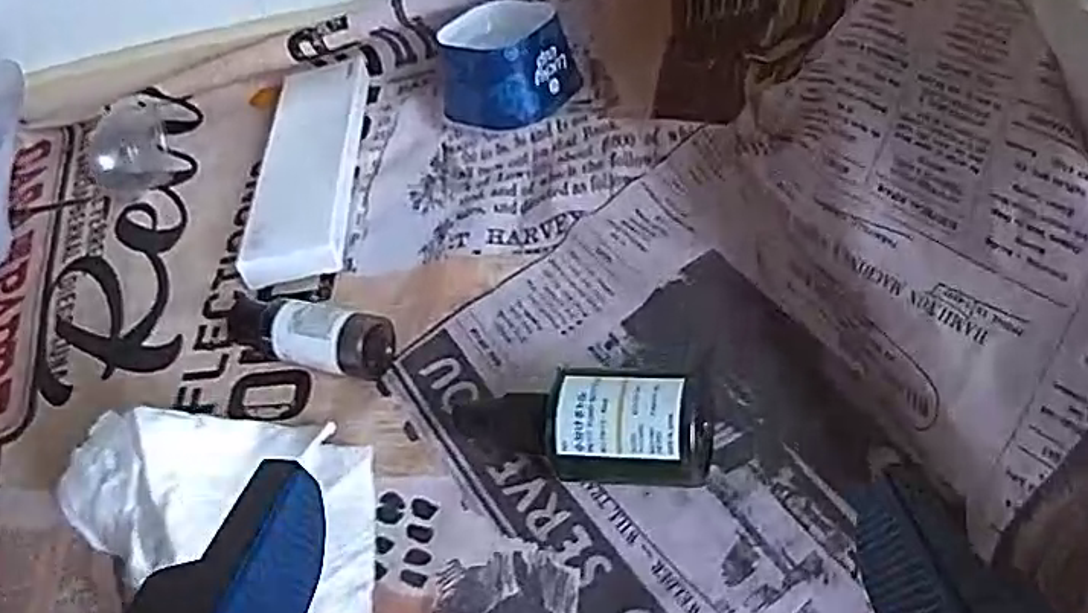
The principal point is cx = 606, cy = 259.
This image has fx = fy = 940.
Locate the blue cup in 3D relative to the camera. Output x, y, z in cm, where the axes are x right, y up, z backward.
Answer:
(-3.7, 8.2, -43.9)
